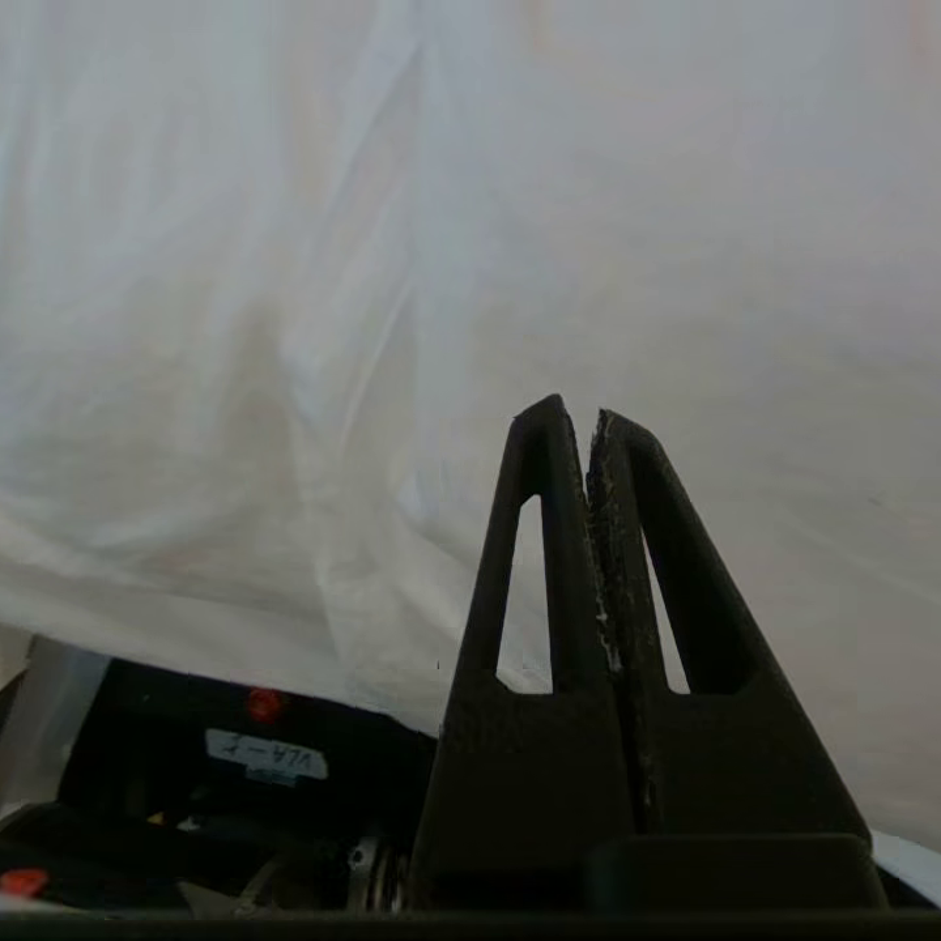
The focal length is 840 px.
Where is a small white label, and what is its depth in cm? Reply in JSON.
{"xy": [288, 762], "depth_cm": 65.9}
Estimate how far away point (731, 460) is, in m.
0.191
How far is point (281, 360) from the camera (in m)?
0.260
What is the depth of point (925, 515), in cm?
17.6
